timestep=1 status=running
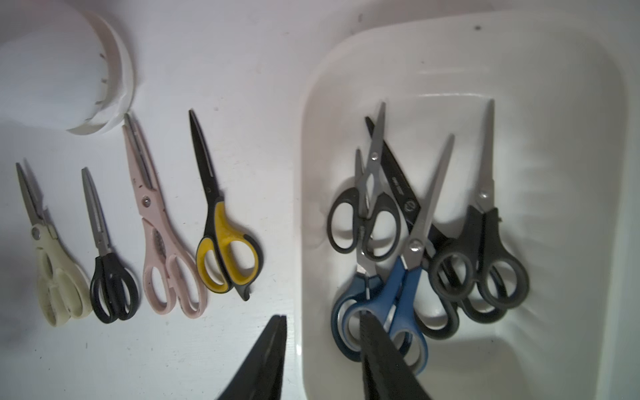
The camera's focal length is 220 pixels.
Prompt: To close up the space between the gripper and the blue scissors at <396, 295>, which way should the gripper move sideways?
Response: Right

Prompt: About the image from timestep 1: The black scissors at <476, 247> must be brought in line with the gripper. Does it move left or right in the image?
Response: Left

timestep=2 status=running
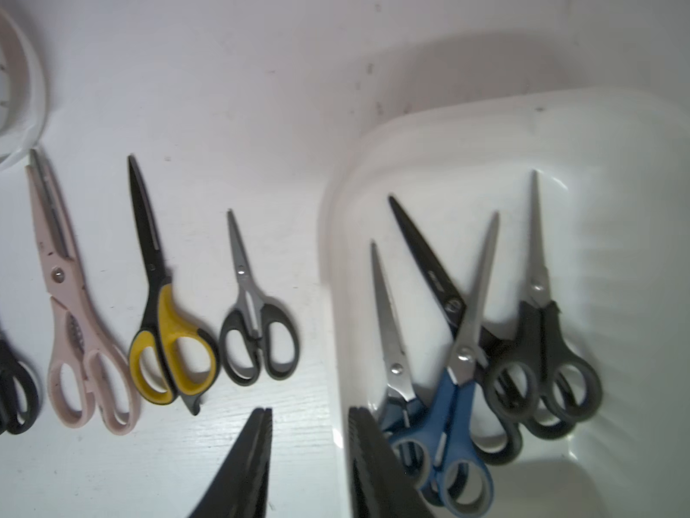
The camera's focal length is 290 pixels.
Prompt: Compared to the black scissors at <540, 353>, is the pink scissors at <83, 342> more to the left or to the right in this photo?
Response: Left

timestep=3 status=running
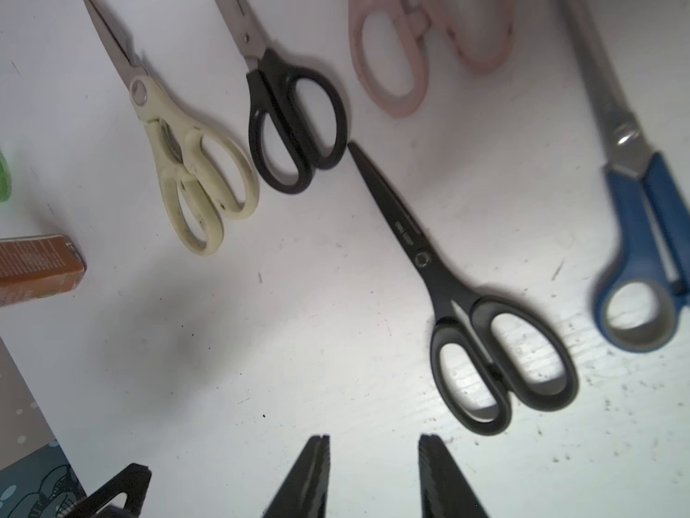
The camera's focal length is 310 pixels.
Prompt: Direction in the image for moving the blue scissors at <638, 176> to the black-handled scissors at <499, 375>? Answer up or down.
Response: Down

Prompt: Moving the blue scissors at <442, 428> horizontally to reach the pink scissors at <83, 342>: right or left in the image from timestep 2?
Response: Left

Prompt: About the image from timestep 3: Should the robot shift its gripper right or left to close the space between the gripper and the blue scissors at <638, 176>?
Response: Right

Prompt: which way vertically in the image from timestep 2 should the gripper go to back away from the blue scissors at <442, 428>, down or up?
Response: Up

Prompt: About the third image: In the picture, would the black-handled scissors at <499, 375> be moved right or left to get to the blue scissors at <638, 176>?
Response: Right

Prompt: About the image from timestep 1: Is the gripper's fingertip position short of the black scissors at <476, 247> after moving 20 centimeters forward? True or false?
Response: False

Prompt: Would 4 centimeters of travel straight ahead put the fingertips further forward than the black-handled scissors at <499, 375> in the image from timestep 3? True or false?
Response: False

